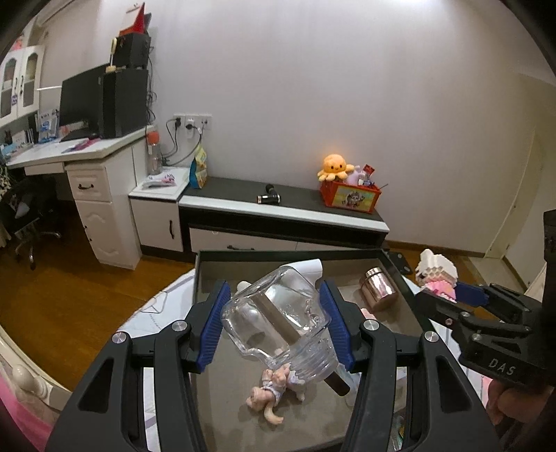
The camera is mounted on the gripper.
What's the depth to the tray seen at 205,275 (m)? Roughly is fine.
0.26 metres.
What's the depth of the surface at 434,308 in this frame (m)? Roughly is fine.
0.11 metres.
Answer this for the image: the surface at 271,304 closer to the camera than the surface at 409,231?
Yep.
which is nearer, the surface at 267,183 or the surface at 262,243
The surface at 262,243.
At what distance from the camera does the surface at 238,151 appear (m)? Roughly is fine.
1.23 metres.
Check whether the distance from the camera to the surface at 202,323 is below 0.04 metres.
Nope.
